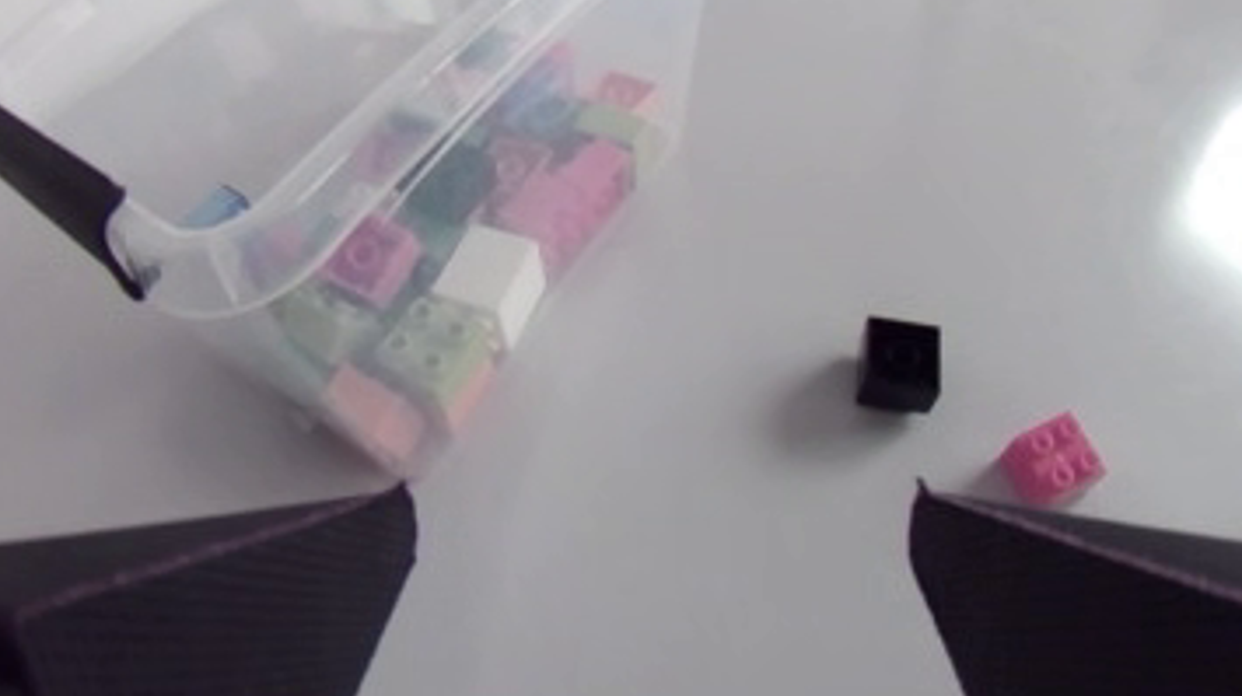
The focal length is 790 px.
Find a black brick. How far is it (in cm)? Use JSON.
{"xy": [904, 365], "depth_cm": 30.5}
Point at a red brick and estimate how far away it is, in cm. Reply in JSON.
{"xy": [1051, 463], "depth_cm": 28.0}
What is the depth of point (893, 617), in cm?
26.7
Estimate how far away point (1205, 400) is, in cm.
31.3
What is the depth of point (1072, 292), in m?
0.351
